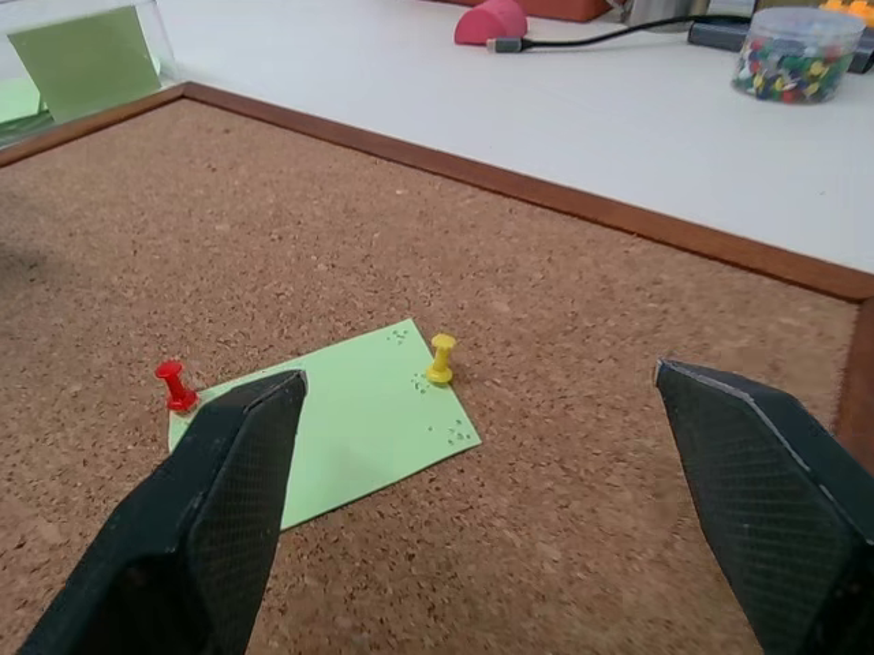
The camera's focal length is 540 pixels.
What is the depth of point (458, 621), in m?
0.106
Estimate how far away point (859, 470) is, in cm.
6.4
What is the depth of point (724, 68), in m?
0.370
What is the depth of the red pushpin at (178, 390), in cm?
14.7
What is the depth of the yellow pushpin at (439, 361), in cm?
15.6
